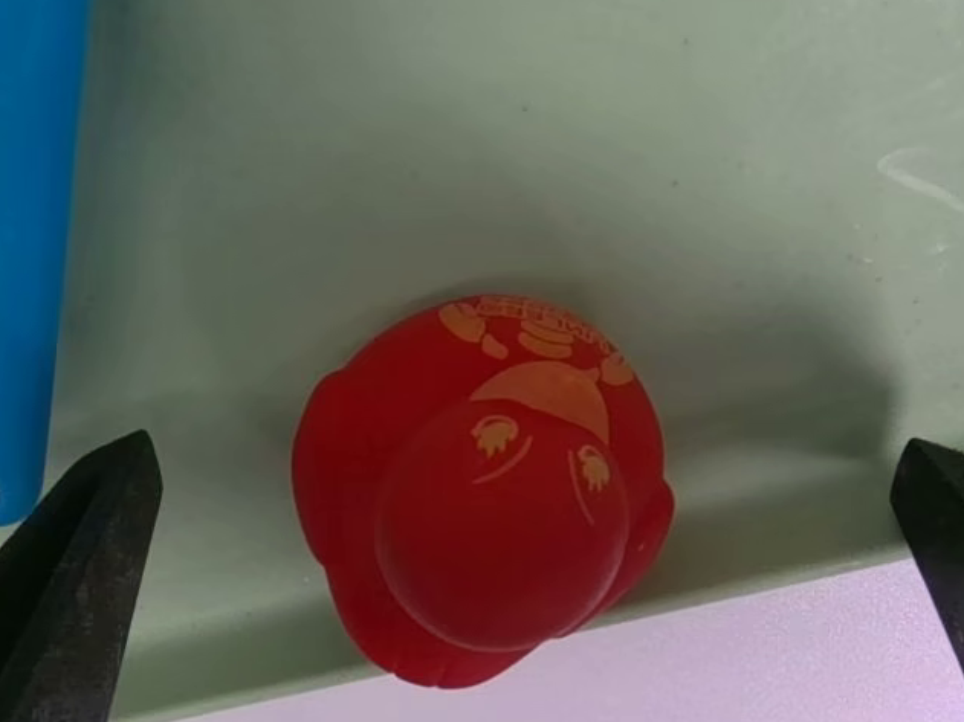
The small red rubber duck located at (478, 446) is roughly 1.7 inches across.
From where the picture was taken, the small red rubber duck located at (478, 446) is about 3.9 inches away.
